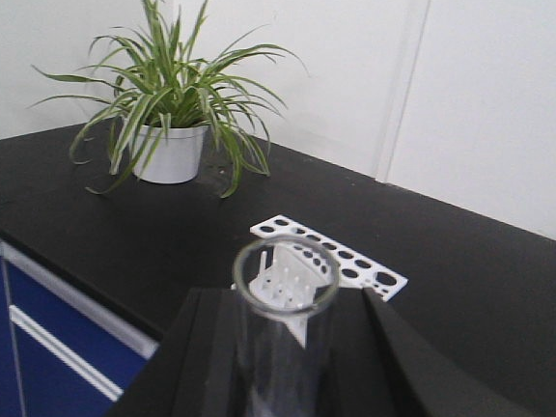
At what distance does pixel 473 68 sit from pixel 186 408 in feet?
3.473

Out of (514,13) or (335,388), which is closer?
(335,388)

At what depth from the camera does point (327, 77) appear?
1.182m

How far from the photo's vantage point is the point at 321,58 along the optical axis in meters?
1.173

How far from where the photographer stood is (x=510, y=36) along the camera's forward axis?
93.9cm

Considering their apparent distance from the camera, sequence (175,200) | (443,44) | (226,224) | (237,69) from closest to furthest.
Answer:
(226,224), (175,200), (443,44), (237,69)

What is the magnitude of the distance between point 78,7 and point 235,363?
4.138ft

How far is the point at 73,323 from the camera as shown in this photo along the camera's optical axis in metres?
0.818

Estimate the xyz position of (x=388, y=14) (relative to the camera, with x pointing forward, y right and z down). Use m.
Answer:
(1.053, 0.245, -0.430)

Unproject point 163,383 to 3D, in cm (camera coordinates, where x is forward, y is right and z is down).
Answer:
(8.3, -2.0, 3.0)

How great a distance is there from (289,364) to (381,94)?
3.608ft

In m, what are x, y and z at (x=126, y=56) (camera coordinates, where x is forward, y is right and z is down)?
(1.309, -0.415, -0.419)

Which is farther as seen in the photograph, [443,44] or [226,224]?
[443,44]

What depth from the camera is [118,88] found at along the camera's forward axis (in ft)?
3.407

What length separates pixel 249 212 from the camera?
939mm

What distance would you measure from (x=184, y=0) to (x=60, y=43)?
38.9 centimetres

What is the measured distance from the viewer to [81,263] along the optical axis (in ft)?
2.388

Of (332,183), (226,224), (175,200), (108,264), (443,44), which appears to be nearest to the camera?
(108,264)

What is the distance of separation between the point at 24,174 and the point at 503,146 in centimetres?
98.7

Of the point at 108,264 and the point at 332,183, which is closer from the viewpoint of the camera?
the point at 108,264

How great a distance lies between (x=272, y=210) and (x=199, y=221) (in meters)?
0.154

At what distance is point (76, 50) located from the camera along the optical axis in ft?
3.867

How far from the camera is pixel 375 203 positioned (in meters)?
1.058
